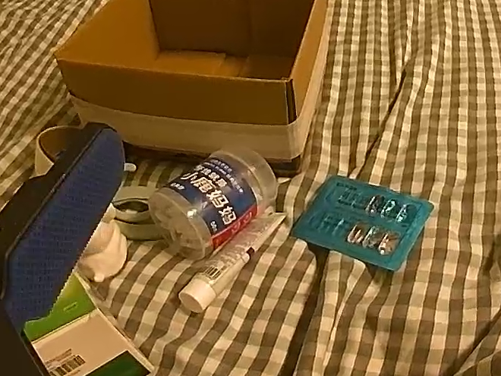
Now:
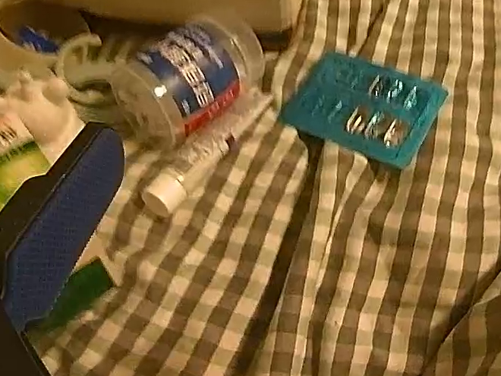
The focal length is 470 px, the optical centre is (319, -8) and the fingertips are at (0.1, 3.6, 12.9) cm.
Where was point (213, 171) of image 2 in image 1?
[237, 277]
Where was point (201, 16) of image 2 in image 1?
[222, 150]
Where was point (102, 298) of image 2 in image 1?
out of view
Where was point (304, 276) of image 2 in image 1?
[313, 356]
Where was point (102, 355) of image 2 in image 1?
out of view
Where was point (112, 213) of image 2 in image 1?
[153, 309]
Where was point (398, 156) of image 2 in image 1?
[391, 261]
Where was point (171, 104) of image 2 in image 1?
[201, 223]
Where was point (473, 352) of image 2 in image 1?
out of view
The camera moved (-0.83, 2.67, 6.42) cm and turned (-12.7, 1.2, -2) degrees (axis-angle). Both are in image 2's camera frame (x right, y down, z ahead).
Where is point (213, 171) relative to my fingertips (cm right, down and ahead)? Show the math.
In image 1: (237, 277)
Lens distortion: too large to triangulate
Depth by eye ≈ 26.3 cm
Right of the camera ≈ -6.4 cm
Down from the camera ≈ 10.8 cm
From the fingertips = (right, down, depth) - fingertips = (-6.4, 10.8, 26.3) - (0.1, 3.6, 12.9) = (-6.5, 7.2, 13.4) cm
Is that point where the fingertips would close? no
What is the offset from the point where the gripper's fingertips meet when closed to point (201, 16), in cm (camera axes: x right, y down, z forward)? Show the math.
In image 1: (222, 150)
Lens distortion: too large to triangulate
Depth by eye ≈ 31.2 cm
Right of the camera ≈ -8.0 cm
Down from the camera ≈ 1.6 cm
From the fingertips = (right, down, depth) - fingertips = (-8.0, 1.6, 31.2) - (0.1, 3.6, 12.9) = (-8.1, -2.0, 18.3) cm
Is that point where the fingertips would close? no
